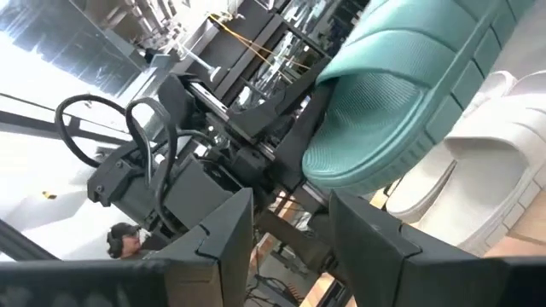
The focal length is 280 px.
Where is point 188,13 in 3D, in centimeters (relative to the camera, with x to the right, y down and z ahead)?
(-107.4, -179.1, 359.6)

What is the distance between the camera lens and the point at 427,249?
0.062 m

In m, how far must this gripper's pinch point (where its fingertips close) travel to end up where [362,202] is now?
0.027

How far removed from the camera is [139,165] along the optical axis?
241 mm

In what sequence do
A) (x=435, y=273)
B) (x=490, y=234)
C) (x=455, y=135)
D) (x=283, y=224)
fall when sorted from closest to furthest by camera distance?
(x=435, y=273)
(x=490, y=234)
(x=455, y=135)
(x=283, y=224)

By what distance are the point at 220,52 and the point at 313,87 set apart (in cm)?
484.2

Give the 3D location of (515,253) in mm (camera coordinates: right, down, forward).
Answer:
(233, 98, 262)

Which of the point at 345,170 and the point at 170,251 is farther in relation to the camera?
the point at 345,170

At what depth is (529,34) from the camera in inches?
87.63

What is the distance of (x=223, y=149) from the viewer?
0.680ft

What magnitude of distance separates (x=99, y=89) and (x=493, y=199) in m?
2.742

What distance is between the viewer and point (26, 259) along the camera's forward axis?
56.9cm

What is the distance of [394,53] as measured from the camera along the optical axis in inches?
5.38

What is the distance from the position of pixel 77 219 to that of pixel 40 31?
274.2 centimetres

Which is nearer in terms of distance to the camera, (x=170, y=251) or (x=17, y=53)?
(x=170, y=251)

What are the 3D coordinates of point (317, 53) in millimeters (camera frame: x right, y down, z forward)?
(798, -1681, 4786)

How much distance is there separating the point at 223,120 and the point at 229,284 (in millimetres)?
154

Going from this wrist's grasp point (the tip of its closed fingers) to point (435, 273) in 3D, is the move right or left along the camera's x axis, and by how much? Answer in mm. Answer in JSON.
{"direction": "right", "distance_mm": 20}

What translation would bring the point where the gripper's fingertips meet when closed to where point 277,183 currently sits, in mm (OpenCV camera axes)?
(-6, 5, 91)

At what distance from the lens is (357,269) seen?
8.2 centimetres

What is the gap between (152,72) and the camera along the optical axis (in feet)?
10.592

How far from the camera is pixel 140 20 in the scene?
2869 millimetres

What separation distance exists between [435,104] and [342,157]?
0.190 feet

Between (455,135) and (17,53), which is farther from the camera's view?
(17,53)

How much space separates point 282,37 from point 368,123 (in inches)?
196.17

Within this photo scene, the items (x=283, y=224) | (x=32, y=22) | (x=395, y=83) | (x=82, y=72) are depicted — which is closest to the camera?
(x=395, y=83)

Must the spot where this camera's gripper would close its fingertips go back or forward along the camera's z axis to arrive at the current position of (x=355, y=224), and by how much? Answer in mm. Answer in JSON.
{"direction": "back", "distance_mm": 26}
